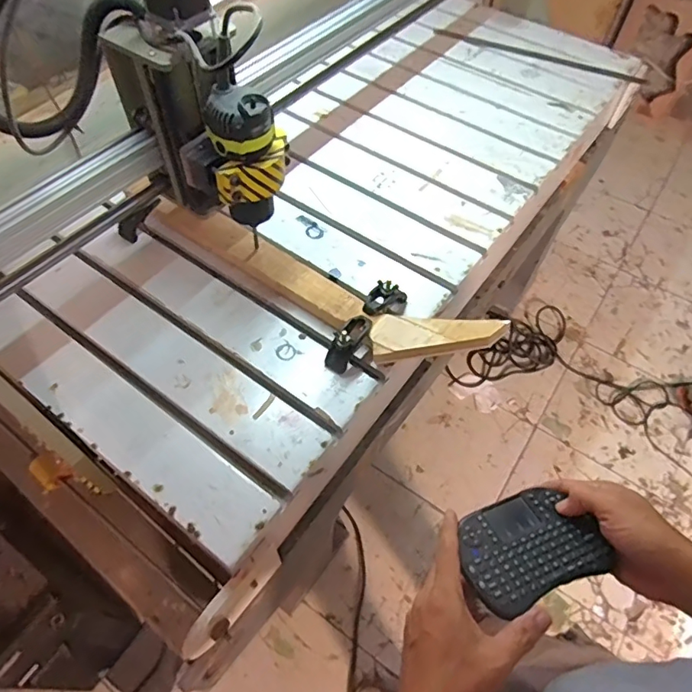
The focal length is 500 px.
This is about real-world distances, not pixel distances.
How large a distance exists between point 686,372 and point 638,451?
35.2 centimetres

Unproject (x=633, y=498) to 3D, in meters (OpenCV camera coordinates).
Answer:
(0.254, 0.134, 0.442)

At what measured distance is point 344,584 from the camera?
127.1 centimetres

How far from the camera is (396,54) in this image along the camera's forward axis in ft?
3.812

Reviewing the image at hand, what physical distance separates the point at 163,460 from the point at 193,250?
1.157 ft

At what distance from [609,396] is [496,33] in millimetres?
1102

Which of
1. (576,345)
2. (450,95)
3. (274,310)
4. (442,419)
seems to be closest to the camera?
(274,310)

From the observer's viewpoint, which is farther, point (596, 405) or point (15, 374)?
point (596, 405)

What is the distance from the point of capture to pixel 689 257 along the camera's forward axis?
6.232 ft

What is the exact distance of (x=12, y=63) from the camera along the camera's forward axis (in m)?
1.053

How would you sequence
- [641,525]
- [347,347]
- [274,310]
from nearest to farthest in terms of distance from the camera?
[641,525], [347,347], [274,310]

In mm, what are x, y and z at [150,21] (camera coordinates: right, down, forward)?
(-214, -354, 547)

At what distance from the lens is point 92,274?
0.785 metres

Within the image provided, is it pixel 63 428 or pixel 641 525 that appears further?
pixel 63 428

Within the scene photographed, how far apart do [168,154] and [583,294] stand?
5.253 ft

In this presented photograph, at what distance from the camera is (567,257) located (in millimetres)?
1895

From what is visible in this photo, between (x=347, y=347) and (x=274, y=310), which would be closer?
(x=347, y=347)

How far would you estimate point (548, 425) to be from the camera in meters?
1.536

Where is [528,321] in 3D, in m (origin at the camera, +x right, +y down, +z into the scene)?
(0.624, -0.085, 1.717)

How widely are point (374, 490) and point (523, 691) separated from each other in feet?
3.221

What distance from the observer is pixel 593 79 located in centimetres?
114.1

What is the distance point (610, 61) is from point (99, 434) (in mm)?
1368

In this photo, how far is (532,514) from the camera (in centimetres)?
48.5
